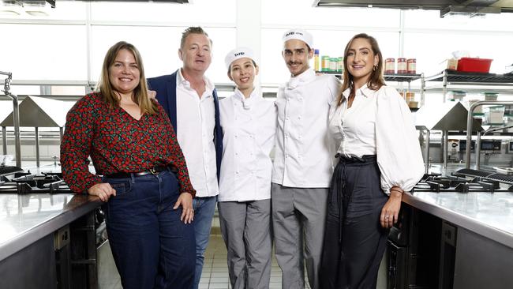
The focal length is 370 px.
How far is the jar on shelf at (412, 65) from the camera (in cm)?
361.1
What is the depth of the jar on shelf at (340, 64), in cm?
361.9
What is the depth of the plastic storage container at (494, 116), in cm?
267.0
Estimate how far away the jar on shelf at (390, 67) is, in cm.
361.1
